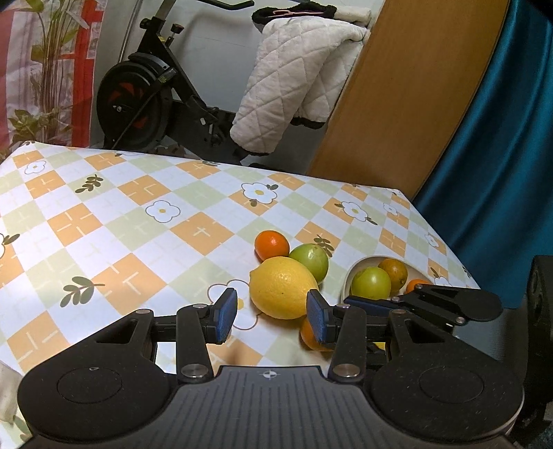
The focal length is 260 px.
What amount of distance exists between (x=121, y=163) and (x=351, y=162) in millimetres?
540

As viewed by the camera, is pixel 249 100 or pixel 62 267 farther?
pixel 249 100

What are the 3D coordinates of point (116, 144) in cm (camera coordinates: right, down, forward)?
(-76.1, -44.3, 106.2)

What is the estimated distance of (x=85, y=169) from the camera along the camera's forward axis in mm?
300

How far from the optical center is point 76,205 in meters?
0.250

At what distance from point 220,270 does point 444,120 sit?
0.641 meters

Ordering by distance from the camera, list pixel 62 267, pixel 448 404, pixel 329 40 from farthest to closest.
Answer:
pixel 329 40 → pixel 62 267 → pixel 448 404

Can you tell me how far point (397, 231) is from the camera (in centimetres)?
44.8

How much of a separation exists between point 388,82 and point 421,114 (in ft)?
0.386

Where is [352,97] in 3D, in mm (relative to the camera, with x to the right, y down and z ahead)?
(196, -328, 539)

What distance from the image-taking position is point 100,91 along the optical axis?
0.906m

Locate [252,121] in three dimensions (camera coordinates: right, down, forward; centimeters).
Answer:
(-5.5, -33.7, 72.1)

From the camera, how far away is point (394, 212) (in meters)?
0.509

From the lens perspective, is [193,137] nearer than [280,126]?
No

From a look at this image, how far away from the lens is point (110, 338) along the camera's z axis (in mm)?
73

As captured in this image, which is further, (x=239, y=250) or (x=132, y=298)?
(x=239, y=250)

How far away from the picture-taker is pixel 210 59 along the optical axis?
3.379 ft

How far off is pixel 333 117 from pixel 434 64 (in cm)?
31.1

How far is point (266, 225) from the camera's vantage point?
0.340 metres

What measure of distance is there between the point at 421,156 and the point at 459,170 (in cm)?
11.7

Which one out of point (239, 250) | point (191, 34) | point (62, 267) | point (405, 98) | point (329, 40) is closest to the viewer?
point (62, 267)

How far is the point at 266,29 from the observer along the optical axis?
0.652m

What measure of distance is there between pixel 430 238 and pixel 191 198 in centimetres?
47.4
